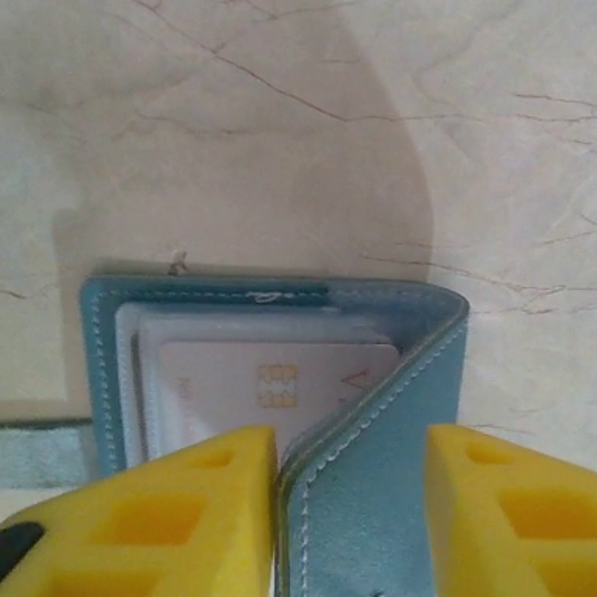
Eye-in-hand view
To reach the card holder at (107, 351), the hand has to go left.
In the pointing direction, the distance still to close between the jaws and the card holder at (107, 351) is 49 mm.
